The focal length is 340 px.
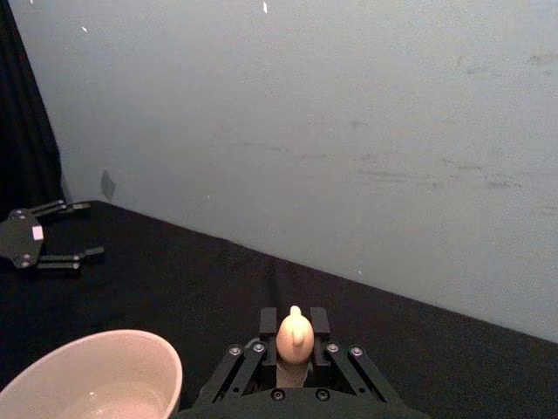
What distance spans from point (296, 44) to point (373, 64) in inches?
4.09

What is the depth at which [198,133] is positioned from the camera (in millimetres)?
581

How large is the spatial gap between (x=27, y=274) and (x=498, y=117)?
483 millimetres

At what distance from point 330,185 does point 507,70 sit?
230 mm

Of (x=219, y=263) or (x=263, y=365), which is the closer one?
(x=263, y=365)

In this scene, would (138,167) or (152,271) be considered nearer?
(152,271)

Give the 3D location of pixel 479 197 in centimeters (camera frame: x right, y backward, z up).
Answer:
(22.0, -36.9, 1.3)

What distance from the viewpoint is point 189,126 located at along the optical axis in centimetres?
58.7

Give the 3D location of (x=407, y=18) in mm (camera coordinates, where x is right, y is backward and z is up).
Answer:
(135, -351, 197)

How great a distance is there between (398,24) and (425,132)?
0.116 m

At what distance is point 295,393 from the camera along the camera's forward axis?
9.8 cm

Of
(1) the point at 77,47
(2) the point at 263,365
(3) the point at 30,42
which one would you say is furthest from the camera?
(3) the point at 30,42

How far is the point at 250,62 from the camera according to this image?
0.476 meters

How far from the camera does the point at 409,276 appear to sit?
44.7 cm

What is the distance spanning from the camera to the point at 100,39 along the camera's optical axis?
2.109ft

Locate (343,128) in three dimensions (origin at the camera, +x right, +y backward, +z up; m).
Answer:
(0.083, -0.432, 0.102)

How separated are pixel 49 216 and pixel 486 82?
48.4cm

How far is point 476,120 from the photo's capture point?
34.7 cm

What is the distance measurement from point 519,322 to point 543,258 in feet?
0.280

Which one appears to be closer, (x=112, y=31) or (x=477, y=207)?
(x=477, y=207)

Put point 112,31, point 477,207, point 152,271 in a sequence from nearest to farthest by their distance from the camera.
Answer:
1. point 477,207
2. point 152,271
3. point 112,31

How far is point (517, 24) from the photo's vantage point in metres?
0.305

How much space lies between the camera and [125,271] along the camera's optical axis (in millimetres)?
543
